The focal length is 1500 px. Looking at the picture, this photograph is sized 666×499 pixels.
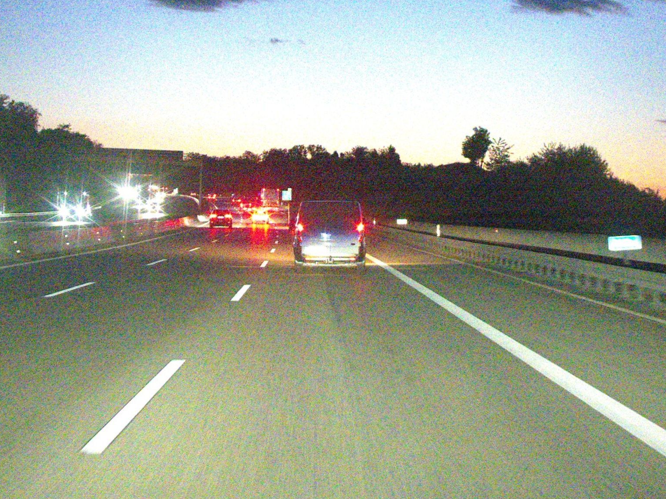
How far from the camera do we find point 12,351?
16.4 meters

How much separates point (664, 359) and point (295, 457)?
8.07m

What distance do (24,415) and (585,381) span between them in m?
5.58

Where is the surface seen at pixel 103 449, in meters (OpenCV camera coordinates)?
(-1.50, 1.29, 9.77)

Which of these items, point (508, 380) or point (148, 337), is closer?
point (508, 380)

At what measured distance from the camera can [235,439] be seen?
10355 mm

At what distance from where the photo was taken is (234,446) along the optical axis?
10.1m

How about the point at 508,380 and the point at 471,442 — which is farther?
the point at 508,380

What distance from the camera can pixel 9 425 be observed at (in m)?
10.9

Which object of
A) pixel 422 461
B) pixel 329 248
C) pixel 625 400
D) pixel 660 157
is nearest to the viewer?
pixel 422 461

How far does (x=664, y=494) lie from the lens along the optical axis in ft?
27.8

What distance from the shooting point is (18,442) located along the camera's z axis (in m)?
9.97

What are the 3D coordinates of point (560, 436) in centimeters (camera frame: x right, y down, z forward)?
(163, 133, 1072)

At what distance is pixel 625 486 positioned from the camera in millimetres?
8758

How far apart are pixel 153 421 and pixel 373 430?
5.43 feet

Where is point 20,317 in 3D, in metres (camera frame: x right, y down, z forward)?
(-4.58, 0.99, 21.92)

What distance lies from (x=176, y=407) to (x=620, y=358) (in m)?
6.51

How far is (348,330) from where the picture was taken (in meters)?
20.2

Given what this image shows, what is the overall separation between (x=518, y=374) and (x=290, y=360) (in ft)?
8.60

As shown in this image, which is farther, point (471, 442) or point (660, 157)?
point (660, 157)

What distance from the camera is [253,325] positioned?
2083cm

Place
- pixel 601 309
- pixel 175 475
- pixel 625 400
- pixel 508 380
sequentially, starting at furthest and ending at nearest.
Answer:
pixel 601 309, pixel 508 380, pixel 625 400, pixel 175 475

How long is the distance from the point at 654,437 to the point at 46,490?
451 centimetres
